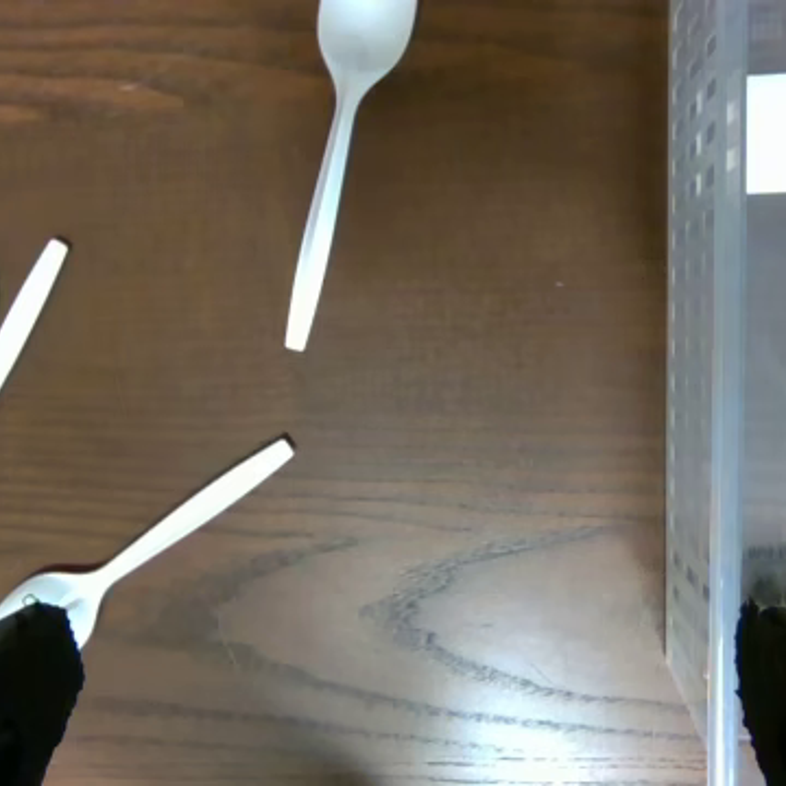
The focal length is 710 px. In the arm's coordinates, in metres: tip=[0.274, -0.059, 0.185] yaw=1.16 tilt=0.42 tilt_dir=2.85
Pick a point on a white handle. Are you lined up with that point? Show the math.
White handle: pixel (265, 461)
Where the gripper would land: (421, 458)
Offset right in the image ≈ -0.066 m
Offset up in the image ≈ -0.002 m
Image right, in the arm's axes = (cos(yaw), sin(yaw)) = (cos(1.16), sin(1.16)) = (0.399, 0.917)
Image up, in the arm's axes = (-sin(yaw), cos(yaw)) = (-0.917, 0.399)
Move = offset right · image right + offset up · image up = -0.066 · (0.399, 0.917) + (-0.002) · (-0.917, 0.399) = (-0.025, -0.061) m
New position = tip + move = (0.274, -0.059) + (-0.025, -0.061) = (0.249, -0.120) m
Distance to move = √((-0.025)² + (-0.061)²) = 0.066 m
Lined up (within 0.02 m)? 0.066 ≥ 0.02, so no
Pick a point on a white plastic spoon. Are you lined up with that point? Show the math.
White plastic spoon: pixel (75, 590)
Where the gripper would land: (421, 458)
Offset right in the image ≈ -0.148 m
Offset up in the image ≈ -0.060 m
Image right, in the arm's axes = (cos(yaw), sin(yaw)) = (cos(1.16), sin(1.16)) = (0.399, 0.917)
Image up, in the arm's axes = (-sin(yaw), cos(yaw)) = (-0.917, 0.399)
Move = offset right · image right + offset up · image up = -0.148 · (0.399, 0.917) + (-0.060) · (-0.917, 0.399) = (-0.004, -0.160) m
New position = tip + move = (0.274, -0.059) + (-0.004, -0.160) = (0.270, -0.219) m
Distance to move = √((-0.004)² + (-0.160)²) = 0.160 m
Lined up (within 0.02 m)? 0.160 ≥ 0.02, so no
